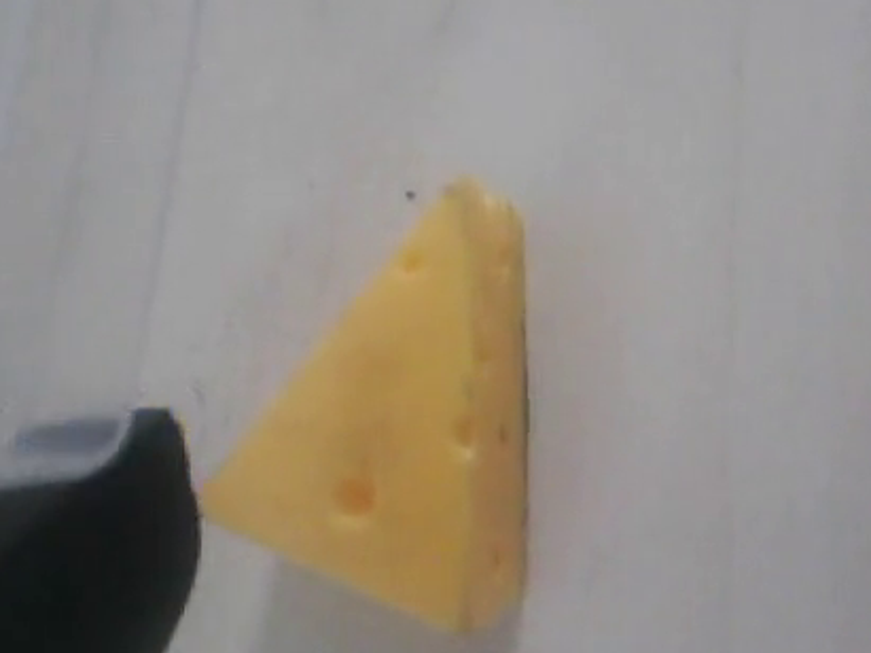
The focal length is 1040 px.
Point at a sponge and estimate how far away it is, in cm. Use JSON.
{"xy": [399, 454], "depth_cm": 16.4}
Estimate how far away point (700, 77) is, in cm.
20.1
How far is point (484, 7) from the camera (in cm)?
21.5
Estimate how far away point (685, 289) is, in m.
0.193
